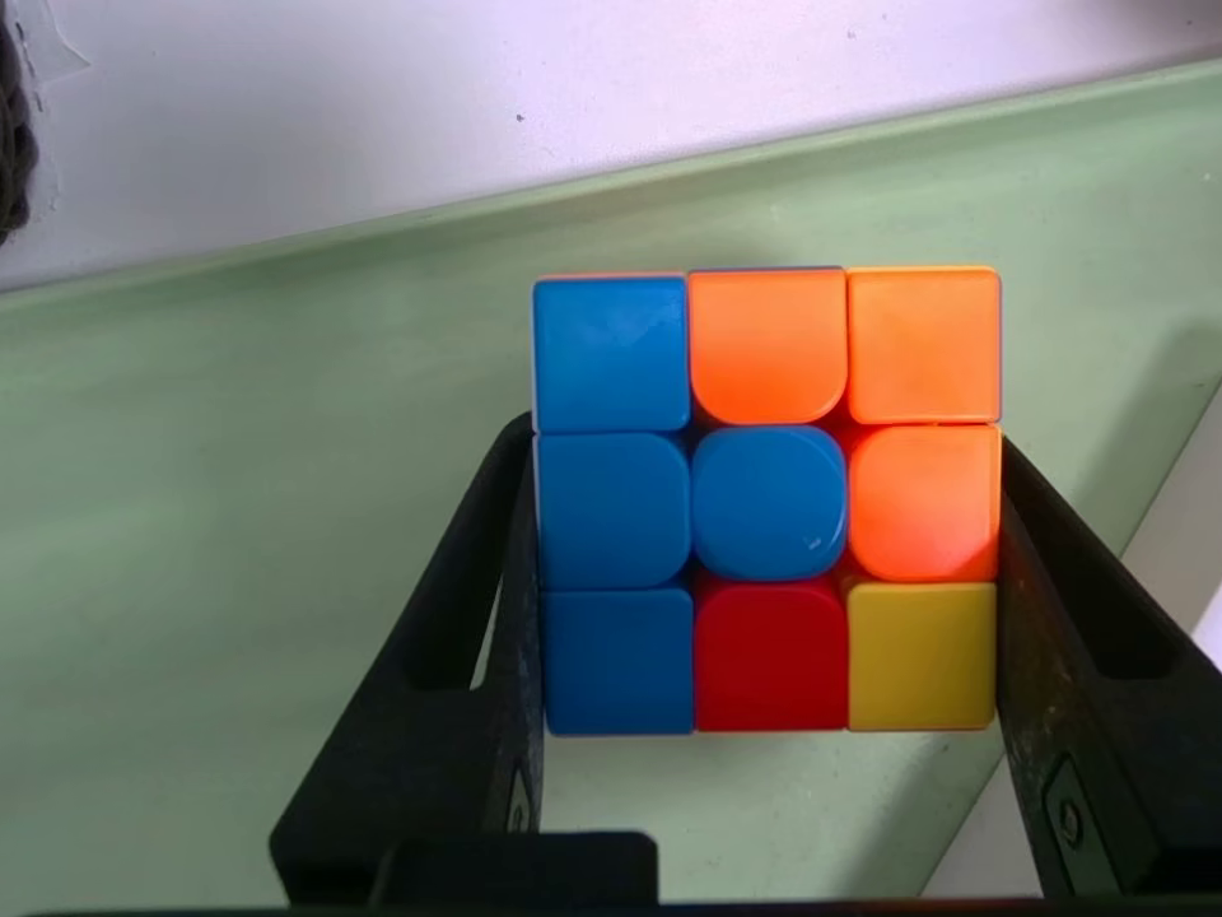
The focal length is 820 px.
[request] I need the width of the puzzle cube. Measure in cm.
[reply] Approximately 6.4 centimeters
